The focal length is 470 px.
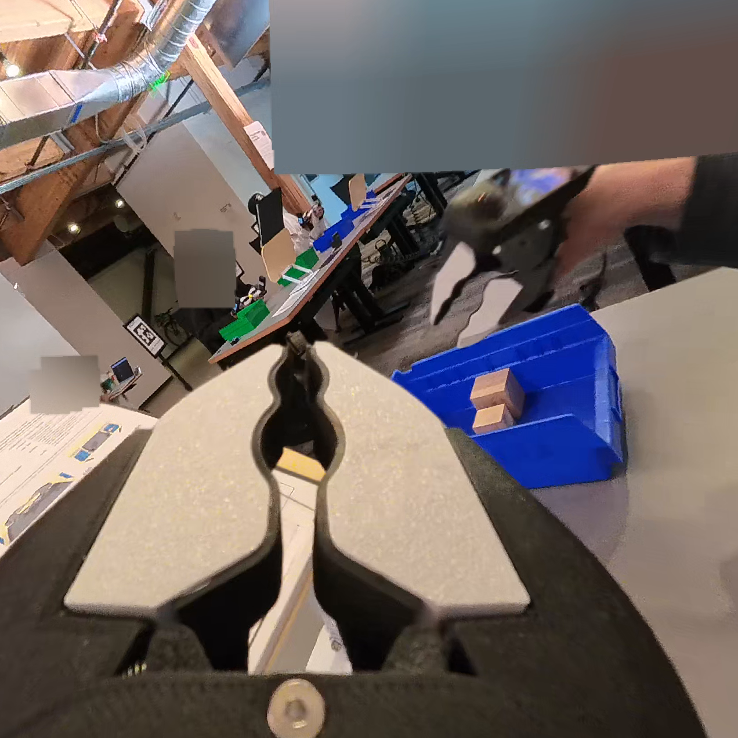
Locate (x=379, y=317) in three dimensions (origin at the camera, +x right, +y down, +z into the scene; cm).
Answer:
(3.8, -40.7, 377.4)

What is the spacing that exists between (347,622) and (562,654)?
0.03 meters

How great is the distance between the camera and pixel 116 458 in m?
0.08

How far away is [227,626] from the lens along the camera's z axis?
0.07m

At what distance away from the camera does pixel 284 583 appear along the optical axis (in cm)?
37.3

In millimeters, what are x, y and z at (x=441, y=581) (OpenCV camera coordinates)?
(9, 30, 67)

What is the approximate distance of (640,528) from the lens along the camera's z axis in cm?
45.9

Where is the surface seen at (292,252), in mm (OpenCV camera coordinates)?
(-521, -747, 3000)

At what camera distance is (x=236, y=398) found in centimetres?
9.9

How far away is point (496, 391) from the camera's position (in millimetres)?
657

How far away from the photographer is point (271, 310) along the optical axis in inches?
114.64

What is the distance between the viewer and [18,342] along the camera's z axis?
3907mm

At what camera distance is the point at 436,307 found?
1.570ft

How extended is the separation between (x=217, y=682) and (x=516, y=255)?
15.68 inches
